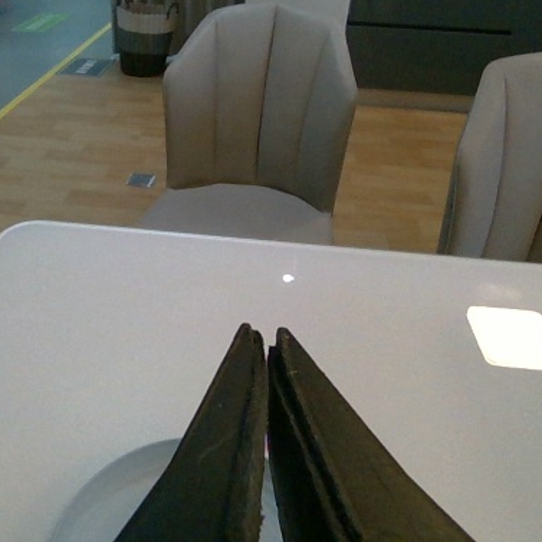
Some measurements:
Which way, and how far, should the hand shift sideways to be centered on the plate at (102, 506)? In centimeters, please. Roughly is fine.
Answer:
9 centimeters to the left
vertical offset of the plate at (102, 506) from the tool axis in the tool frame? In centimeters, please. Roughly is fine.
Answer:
33 centimeters down
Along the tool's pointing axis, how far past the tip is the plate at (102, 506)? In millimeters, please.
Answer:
About 191 millimeters
